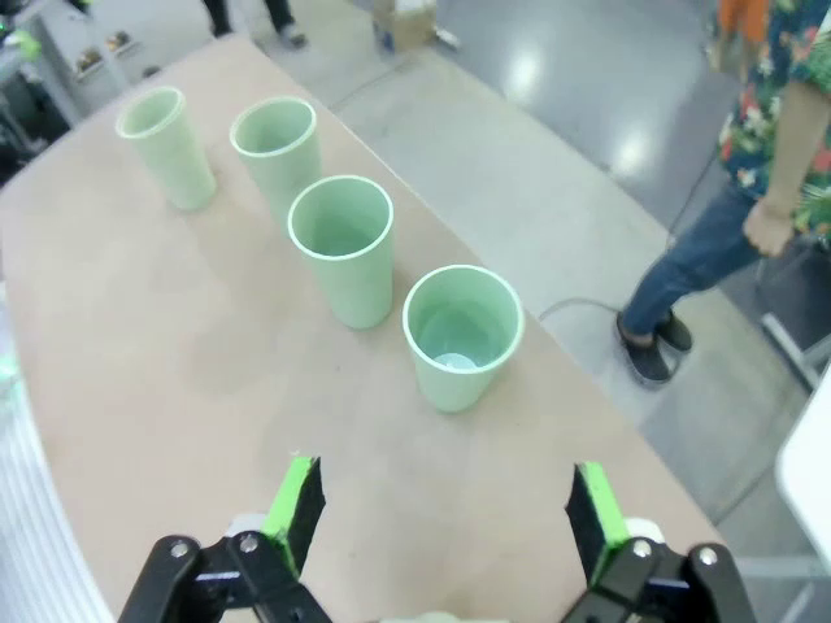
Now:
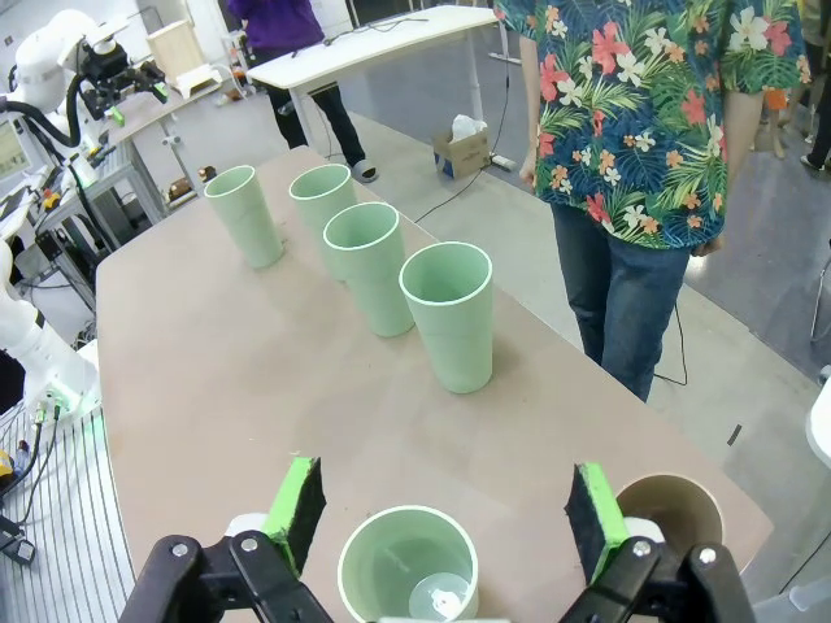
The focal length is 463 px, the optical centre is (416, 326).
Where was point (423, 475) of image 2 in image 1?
[413, 505]
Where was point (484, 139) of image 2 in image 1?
[431, 13]
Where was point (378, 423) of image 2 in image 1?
[357, 441]
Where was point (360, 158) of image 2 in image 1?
[288, 22]
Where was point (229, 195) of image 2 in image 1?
[153, 135]
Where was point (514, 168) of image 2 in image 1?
[461, 47]
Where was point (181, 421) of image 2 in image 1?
[121, 426]
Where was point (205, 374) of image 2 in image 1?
[140, 362]
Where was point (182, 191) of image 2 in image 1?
[91, 60]
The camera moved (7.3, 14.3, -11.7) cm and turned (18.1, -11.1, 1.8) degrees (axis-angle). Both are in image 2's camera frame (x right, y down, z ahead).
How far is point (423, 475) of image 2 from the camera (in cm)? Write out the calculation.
Same point in image 1: (413, 505)
Lens distortion: too large to triangulate
Estimated depth ≈ 46.5 cm
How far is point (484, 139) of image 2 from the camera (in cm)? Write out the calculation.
Same point in image 1: (431, 13)
Lens distortion: too large to triangulate
Estimated depth ≈ 244.2 cm
